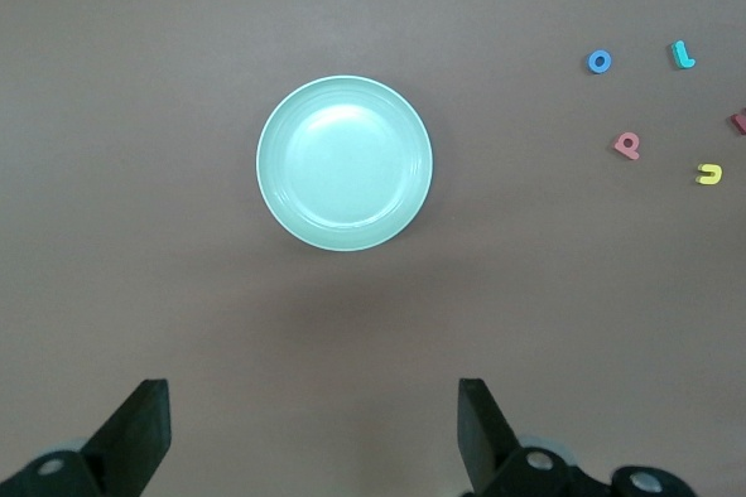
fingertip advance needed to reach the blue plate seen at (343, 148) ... 41 cm.
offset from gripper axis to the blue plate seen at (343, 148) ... Right 1 cm; up 9 cm.
